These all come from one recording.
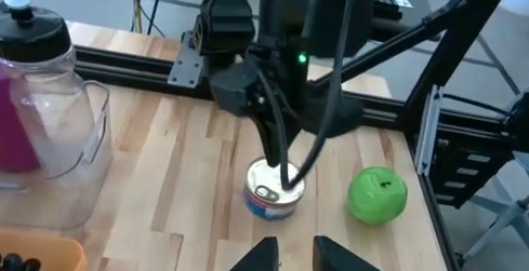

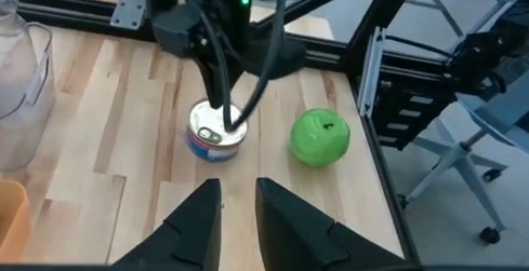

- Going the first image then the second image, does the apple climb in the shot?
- Yes.
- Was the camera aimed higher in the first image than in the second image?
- Yes.
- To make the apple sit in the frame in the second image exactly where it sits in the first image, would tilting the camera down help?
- No.
